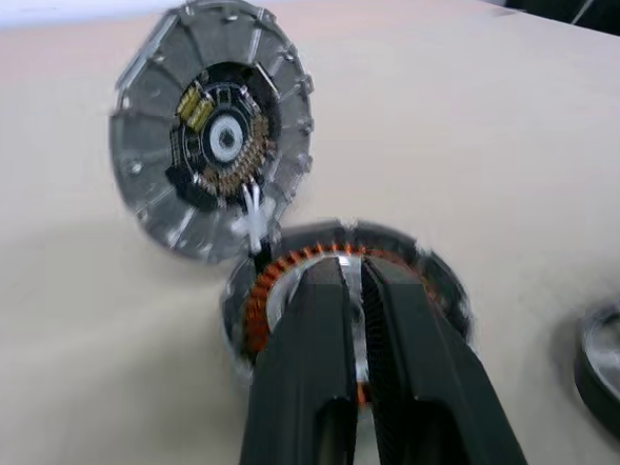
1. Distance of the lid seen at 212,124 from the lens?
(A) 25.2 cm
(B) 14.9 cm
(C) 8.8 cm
B
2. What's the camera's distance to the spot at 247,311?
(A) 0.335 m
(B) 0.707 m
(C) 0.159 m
C
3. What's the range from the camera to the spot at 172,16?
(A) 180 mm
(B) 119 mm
B
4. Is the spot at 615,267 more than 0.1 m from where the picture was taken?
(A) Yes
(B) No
A
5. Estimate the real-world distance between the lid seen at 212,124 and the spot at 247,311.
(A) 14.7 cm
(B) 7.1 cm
B
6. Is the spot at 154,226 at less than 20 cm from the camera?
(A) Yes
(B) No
A
